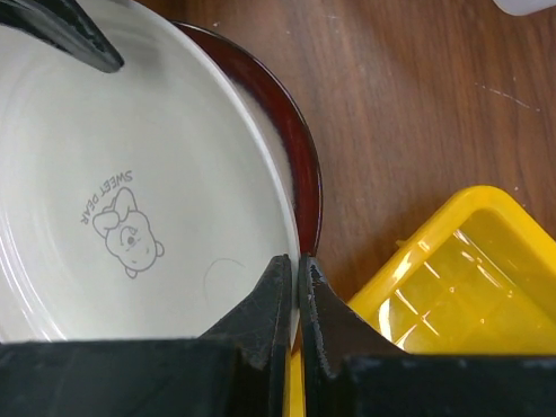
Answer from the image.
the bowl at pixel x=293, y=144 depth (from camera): 10 in
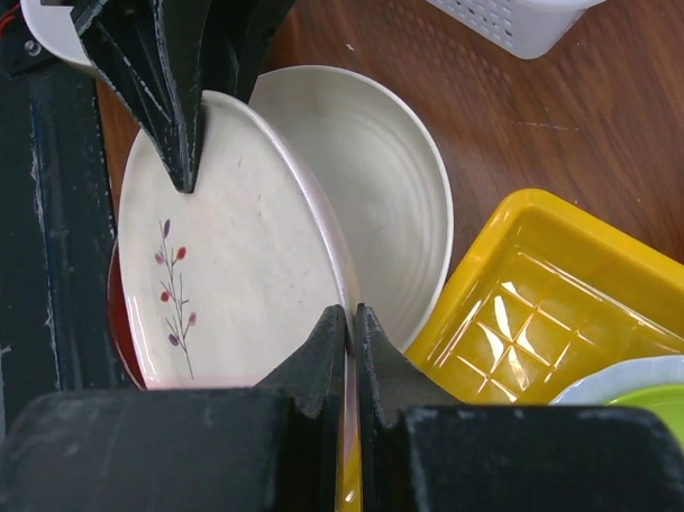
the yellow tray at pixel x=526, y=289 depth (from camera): 11 in
